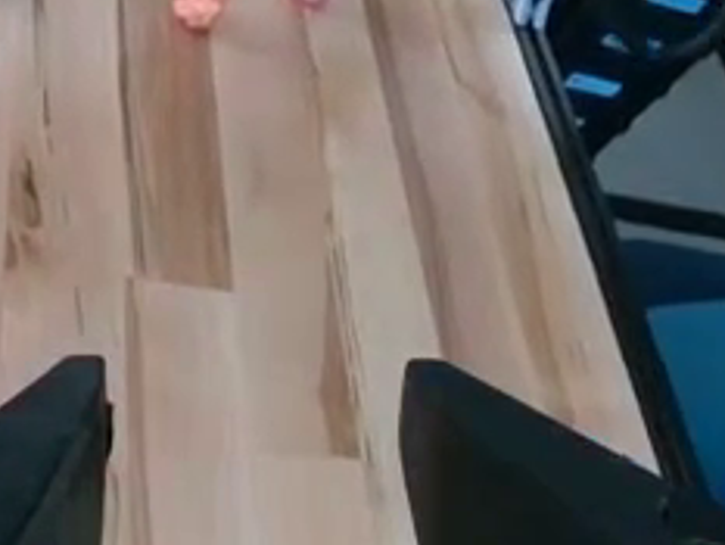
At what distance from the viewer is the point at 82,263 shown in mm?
355

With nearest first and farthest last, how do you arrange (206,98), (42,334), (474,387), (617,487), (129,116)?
1. (617,487)
2. (474,387)
3. (42,334)
4. (129,116)
5. (206,98)

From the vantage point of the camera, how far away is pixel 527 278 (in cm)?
46.3

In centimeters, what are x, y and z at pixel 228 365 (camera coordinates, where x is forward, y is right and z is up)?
(36.3, -4.9, -3.4)

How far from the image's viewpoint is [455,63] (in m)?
0.52

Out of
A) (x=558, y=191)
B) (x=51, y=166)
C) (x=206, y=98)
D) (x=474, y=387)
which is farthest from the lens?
(x=558, y=191)

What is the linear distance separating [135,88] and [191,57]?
3.7cm

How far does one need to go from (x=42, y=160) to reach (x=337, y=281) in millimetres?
126

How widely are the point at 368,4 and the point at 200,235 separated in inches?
7.50

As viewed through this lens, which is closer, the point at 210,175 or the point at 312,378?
the point at 312,378

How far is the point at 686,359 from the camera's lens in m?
0.49

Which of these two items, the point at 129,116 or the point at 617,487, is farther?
the point at 129,116

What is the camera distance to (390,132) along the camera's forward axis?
1.551 ft

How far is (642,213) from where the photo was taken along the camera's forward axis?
193.5 cm

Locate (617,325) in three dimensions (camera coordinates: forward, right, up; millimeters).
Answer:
(477, 110, -23)

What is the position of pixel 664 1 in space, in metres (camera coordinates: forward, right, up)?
(0.708, 0.196, 0.181)

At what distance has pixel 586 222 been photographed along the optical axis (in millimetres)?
503

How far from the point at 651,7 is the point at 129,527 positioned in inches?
21.33

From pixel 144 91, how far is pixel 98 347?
0.12 m

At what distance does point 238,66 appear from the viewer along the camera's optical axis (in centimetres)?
44.8

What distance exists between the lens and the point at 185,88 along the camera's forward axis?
1.397 ft

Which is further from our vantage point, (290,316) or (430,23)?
(430,23)

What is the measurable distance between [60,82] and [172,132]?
50 millimetres
